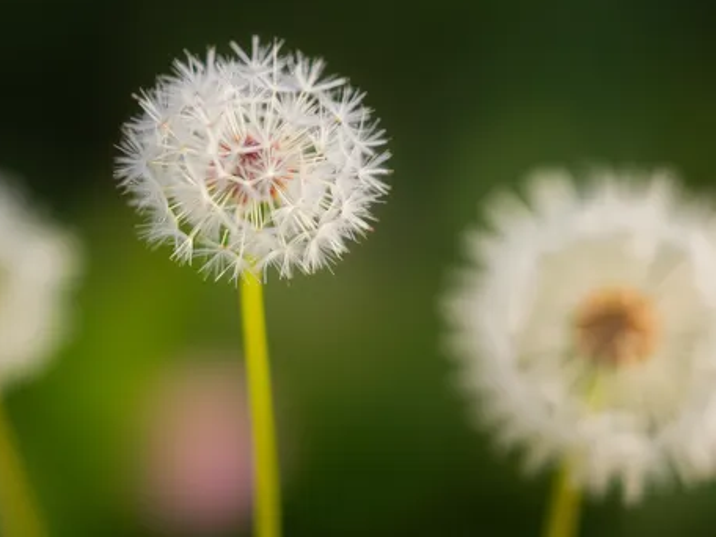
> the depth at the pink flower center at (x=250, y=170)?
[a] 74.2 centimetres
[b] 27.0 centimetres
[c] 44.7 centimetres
b
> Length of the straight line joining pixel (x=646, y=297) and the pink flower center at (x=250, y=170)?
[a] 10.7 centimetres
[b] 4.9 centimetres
a
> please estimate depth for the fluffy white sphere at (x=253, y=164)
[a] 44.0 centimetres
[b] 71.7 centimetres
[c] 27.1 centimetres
c
